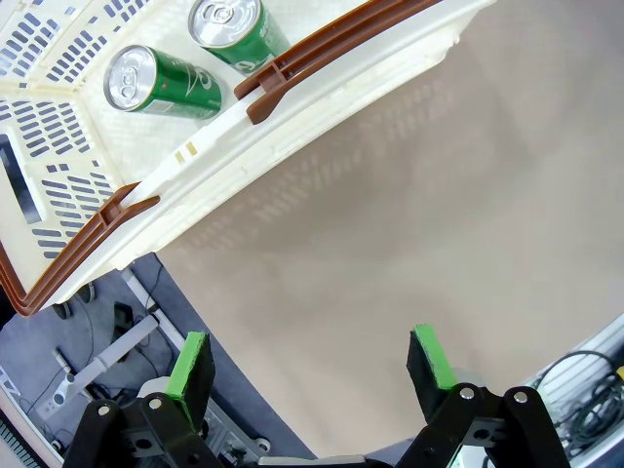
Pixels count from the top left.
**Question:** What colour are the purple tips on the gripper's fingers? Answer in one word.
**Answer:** Green

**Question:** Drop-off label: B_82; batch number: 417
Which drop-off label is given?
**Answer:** The drop-off label given is B_82.

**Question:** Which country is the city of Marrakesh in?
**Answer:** Morocco

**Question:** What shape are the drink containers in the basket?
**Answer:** Cylindrical

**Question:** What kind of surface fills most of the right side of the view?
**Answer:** A plain beige tabletop

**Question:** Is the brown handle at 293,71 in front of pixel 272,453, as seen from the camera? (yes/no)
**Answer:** Yes.

